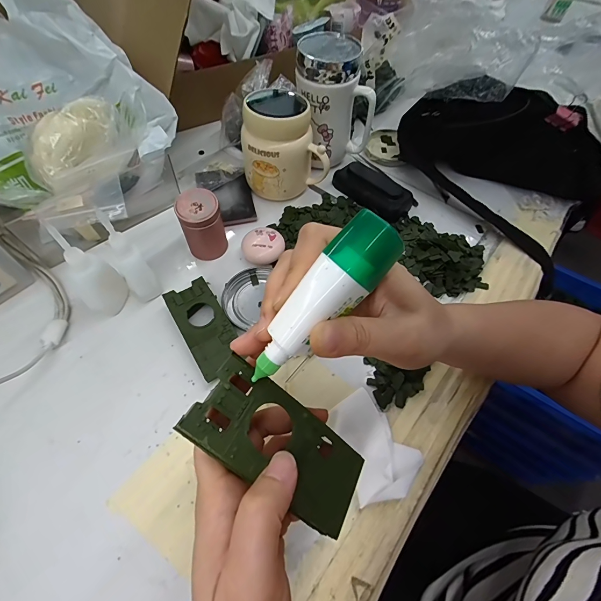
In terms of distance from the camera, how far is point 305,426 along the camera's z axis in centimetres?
18.3

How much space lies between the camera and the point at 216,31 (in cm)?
45.5

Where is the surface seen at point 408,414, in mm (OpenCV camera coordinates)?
(99, 105, 304)

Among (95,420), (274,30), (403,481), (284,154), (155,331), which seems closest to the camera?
(403,481)

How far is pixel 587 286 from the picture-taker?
0.796m

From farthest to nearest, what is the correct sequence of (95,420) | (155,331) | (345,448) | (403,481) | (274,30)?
1. (274,30)
2. (155,331)
3. (95,420)
4. (403,481)
5. (345,448)

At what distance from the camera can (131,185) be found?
388 millimetres

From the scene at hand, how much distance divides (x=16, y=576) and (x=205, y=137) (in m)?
0.519

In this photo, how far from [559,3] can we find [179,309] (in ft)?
3.464

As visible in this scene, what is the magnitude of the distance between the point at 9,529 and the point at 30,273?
0.244 metres

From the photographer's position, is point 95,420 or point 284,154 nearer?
point 95,420

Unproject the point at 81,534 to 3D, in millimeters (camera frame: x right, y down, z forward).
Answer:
(-168, 179, 254)

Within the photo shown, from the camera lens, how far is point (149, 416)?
0.982 ft

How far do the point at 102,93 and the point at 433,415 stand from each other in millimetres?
490

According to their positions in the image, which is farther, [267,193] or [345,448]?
[267,193]

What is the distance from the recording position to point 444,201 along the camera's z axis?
0.451 meters

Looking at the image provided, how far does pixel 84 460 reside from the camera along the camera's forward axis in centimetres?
27.8

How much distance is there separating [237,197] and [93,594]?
15.80 inches

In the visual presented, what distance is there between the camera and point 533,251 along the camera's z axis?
0.404 m

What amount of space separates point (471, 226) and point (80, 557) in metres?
0.515

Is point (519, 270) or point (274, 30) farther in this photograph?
point (274, 30)

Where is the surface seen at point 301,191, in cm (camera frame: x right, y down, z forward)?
(0.1, -14.5, 44.1)

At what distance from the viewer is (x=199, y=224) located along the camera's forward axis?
343mm
